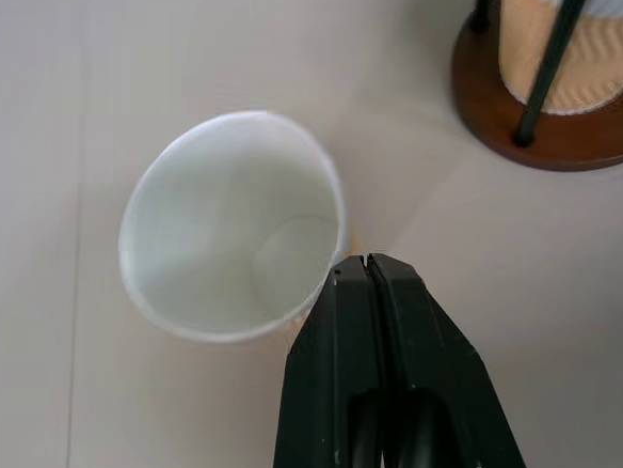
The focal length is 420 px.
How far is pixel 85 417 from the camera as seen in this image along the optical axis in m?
0.23

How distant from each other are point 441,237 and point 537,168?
55 millimetres

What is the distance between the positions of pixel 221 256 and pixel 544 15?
0.15 meters

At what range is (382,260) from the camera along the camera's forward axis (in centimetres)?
8.6

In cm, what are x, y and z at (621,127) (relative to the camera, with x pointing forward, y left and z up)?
(18.3, -13.7, 4.7)

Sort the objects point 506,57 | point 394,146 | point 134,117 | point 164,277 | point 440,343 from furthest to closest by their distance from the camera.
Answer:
point 134,117 → point 394,146 → point 506,57 → point 164,277 → point 440,343

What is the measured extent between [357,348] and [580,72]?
153mm

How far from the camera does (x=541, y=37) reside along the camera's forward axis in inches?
5.89

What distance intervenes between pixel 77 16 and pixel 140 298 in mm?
270

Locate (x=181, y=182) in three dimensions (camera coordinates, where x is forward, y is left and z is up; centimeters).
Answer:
(15.4, 4.7, 1.9)

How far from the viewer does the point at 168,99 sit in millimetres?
265

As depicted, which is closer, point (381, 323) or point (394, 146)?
point (381, 323)

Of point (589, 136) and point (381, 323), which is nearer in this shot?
point (381, 323)

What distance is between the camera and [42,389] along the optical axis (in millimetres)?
242

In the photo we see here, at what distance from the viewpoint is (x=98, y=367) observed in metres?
0.23

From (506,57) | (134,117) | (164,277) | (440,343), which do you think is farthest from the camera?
(134,117)

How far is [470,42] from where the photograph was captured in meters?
0.21

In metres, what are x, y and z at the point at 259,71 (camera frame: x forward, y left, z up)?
(0.249, 0.030, 0.096)

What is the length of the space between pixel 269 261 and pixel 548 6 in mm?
149

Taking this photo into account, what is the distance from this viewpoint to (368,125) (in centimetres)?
22.3

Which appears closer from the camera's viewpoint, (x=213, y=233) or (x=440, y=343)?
(x=440, y=343)

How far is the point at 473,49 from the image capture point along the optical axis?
209 mm
